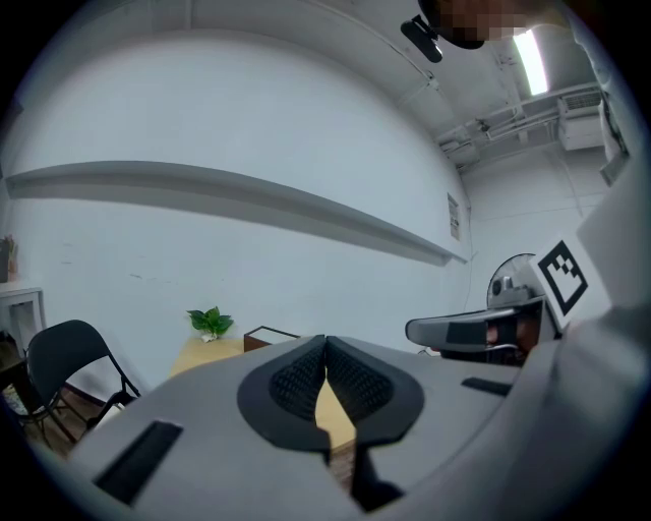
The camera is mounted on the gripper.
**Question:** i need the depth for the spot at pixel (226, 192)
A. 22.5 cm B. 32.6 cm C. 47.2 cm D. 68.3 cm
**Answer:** D

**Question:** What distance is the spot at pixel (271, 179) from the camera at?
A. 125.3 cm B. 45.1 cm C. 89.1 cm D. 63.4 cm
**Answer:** D

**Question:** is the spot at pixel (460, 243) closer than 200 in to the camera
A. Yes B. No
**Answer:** A

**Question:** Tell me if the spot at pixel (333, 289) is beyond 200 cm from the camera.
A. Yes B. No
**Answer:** B

